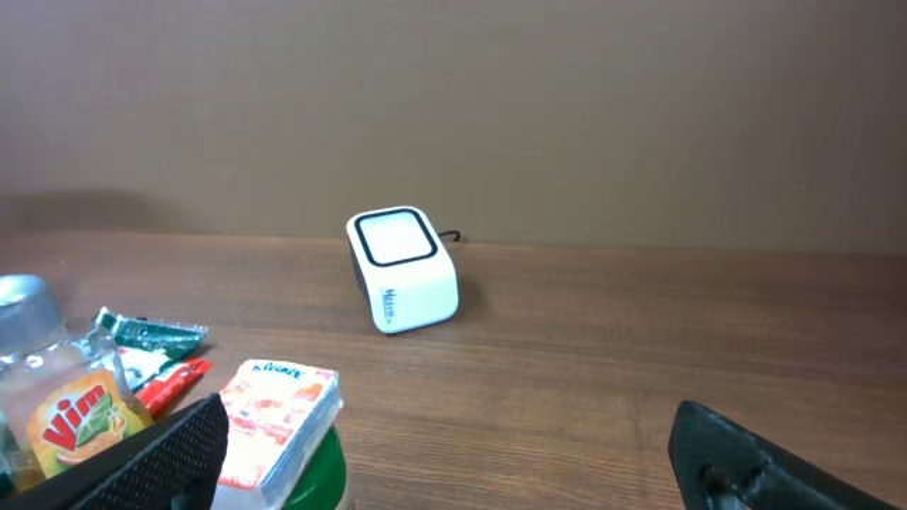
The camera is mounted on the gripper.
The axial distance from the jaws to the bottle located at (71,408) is 10.6cm.
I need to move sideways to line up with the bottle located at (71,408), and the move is 19.4cm left.
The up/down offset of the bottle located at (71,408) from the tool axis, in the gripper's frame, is 9.8cm down.
